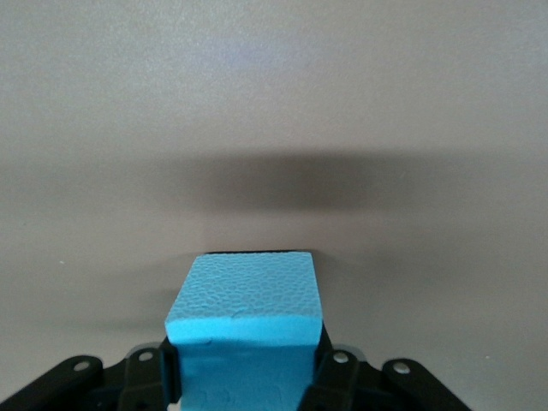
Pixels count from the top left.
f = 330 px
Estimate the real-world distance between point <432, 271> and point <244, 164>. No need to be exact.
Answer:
5 in
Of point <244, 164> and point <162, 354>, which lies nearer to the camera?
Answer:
point <162, 354>
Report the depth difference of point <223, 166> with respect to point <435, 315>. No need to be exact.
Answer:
-1 in
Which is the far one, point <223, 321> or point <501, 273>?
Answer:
point <501, 273>
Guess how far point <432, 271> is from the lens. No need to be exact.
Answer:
7 in
